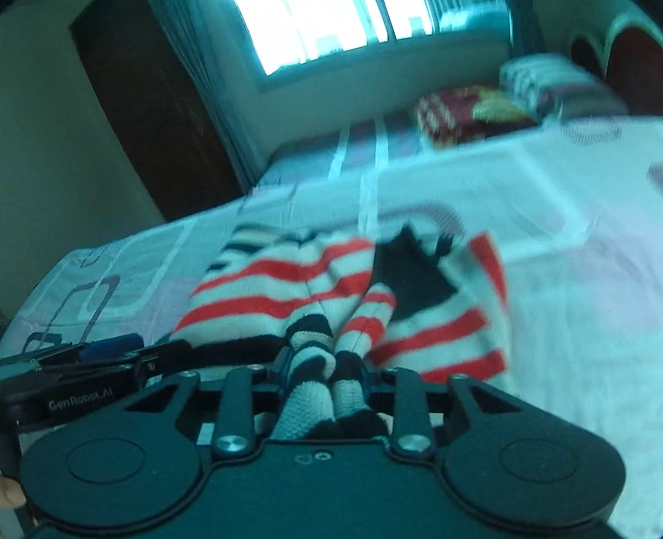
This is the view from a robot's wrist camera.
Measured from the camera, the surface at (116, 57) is 56.6in away.
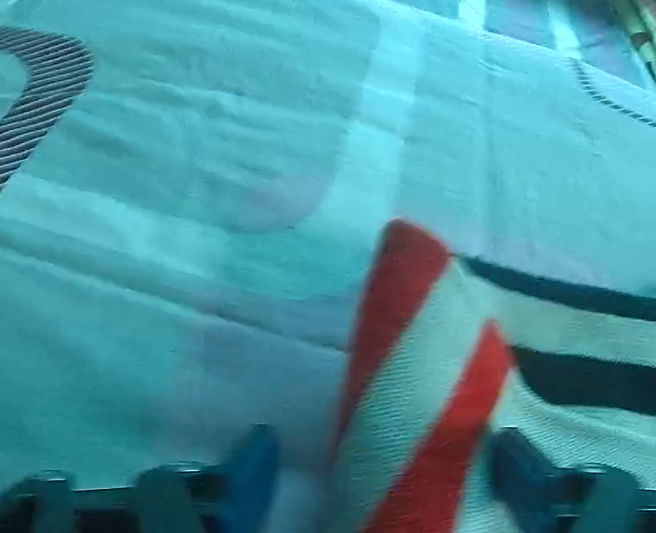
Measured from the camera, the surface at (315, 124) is 10.3in away.
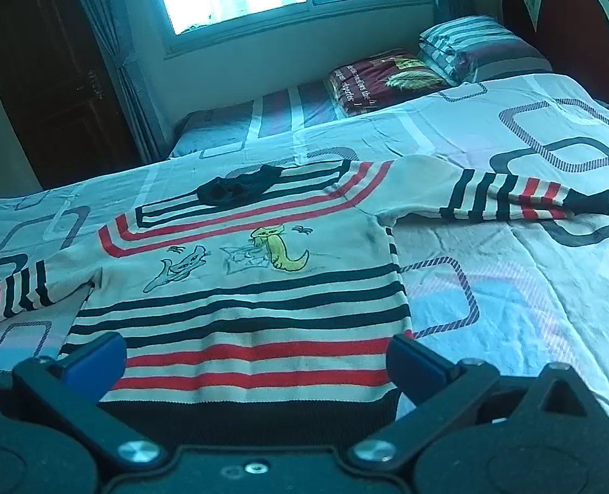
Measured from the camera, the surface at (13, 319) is 21.1in away.
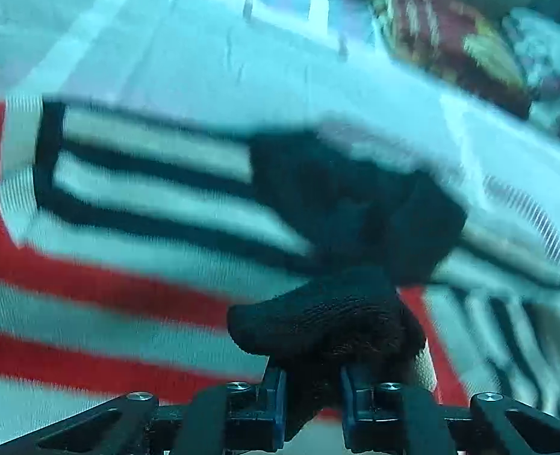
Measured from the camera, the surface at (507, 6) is 65.2in away.
